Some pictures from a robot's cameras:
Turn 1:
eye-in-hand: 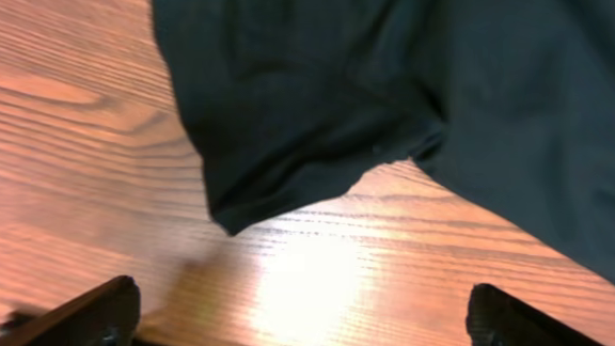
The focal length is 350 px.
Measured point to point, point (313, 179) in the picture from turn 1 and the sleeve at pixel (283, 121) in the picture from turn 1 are 4.4cm apart.
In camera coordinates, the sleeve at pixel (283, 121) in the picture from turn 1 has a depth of 22.9cm.
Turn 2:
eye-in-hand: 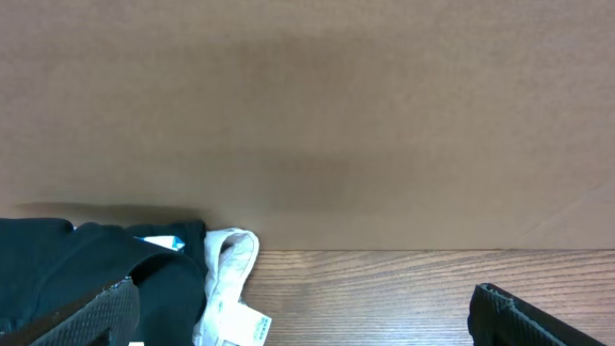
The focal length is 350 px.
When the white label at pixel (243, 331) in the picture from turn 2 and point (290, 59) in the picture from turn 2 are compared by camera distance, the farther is the white label at pixel (243, 331) in the picture from turn 2.
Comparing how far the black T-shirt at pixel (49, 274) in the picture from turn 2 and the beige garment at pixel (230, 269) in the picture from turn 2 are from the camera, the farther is the beige garment.
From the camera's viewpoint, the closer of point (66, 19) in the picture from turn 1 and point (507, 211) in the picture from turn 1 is point (66, 19) in the picture from turn 1.
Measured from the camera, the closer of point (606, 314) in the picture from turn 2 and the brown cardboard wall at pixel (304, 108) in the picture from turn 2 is the brown cardboard wall at pixel (304, 108) in the picture from turn 2.
